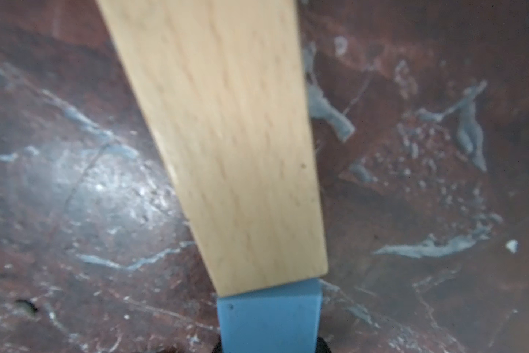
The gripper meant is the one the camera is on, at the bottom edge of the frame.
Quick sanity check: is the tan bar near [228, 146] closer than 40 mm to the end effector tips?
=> nope
